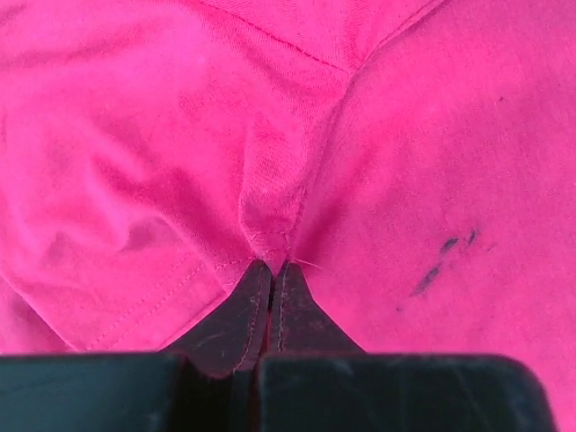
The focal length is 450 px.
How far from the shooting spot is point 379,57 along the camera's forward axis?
0.493 feet

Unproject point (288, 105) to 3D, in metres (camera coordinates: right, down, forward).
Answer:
(0.000, -0.038, 0.156)

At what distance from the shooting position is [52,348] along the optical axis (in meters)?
0.214

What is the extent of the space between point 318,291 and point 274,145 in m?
0.059

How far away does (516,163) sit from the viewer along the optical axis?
0.501 ft

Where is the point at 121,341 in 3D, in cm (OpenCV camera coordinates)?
(-7.4, 5.6, 20.2)

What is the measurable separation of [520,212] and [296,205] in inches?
3.12

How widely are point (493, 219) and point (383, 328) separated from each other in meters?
0.059

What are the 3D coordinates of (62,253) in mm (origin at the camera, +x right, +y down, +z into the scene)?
(-98, 16, 196)

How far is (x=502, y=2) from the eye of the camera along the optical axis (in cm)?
13.9

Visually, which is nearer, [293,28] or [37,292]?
[293,28]

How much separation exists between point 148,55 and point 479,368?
165 millimetres

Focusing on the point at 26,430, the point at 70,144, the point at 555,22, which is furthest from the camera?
the point at 70,144

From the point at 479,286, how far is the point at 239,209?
9.4 cm

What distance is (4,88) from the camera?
181mm

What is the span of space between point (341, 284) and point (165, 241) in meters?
0.074

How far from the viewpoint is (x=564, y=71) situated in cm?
14.1

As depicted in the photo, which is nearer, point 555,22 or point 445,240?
point 555,22

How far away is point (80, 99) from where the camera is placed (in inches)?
6.94

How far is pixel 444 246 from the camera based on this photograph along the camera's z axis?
0.541 feet

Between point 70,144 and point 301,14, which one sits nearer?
point 301,14

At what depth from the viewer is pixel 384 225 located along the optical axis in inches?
6.53

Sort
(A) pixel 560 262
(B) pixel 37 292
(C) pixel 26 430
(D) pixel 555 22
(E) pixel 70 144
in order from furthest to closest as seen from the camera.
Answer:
1. (B) pixel 37 292
2. (E) pixel 70 144
3. (A) pixel 560 262
4. (D) pixel 555 22
5. (C) pixel 26 430
